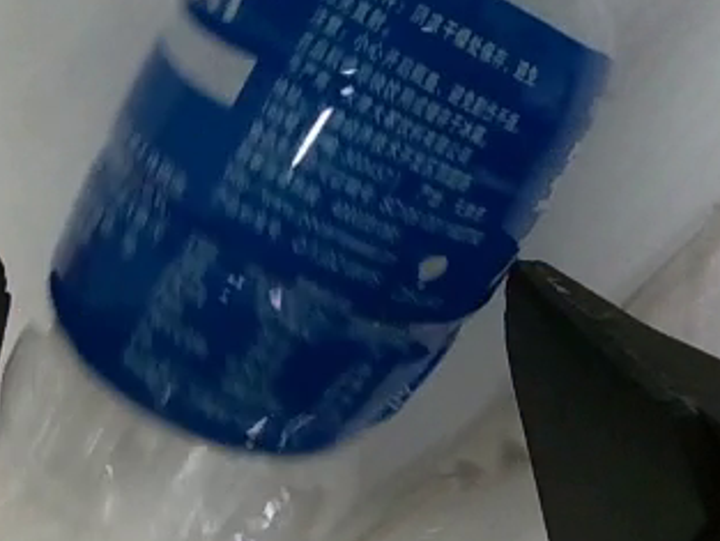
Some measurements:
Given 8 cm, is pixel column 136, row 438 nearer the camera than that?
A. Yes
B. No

B. No

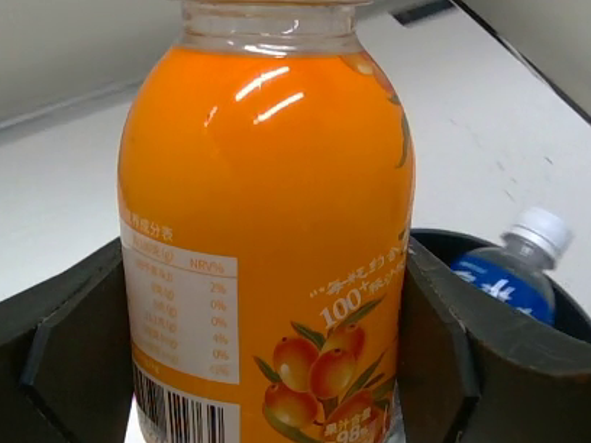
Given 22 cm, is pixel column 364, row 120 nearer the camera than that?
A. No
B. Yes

B. Yes

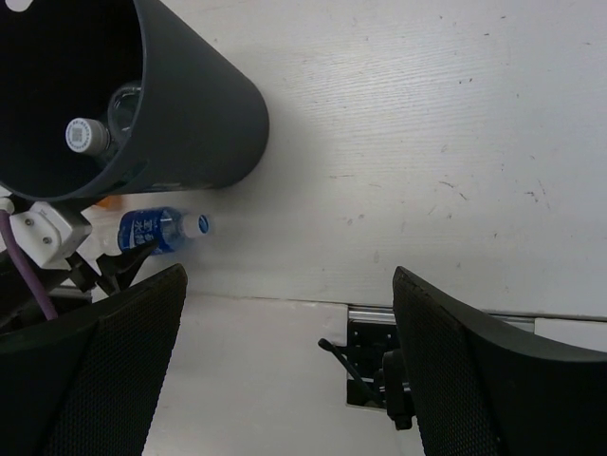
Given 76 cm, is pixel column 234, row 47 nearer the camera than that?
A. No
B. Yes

B. Yes

